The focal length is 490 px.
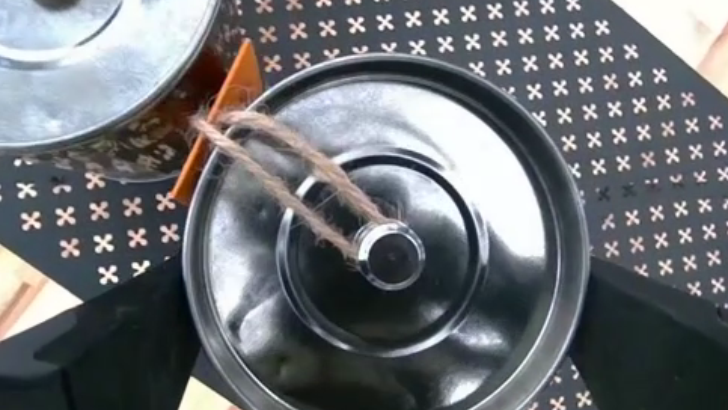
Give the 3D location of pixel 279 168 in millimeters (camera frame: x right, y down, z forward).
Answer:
(-16, -7, 89)

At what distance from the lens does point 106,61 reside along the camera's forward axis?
8.4 cm

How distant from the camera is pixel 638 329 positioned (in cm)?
8.1

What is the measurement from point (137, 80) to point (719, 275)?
233mm

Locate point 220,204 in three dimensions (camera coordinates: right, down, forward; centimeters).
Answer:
(-2.7, 0.0, 8.9)

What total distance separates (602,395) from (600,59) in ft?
0.504

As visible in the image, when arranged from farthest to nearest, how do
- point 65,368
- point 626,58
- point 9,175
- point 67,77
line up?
1. point 626,58
2. point 9,175
3. point 67,77
4. point 65,368

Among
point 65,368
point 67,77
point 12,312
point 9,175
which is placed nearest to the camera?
point 65,368

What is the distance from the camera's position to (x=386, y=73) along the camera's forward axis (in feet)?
0.299

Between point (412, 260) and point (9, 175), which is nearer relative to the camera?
point (412, 260)

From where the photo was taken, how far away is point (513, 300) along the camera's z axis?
0.313 ft

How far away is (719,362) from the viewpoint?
2.63 inches

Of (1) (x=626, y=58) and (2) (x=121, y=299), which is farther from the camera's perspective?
(1) (x=626, y=58)

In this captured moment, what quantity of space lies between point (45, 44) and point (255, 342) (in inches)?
2.57

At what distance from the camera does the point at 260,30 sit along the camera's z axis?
175 mm

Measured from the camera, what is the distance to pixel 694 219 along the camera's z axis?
20.9 cm

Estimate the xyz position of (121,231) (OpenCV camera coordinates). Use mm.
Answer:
(-84, 9, 165)

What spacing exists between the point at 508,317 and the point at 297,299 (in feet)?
0.132

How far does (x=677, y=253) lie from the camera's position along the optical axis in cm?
20.7

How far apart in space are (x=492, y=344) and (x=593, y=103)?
14.3 centimetres

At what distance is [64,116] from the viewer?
82 mm

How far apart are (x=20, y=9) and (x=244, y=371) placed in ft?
0.249

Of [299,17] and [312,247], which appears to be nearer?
[312,247]
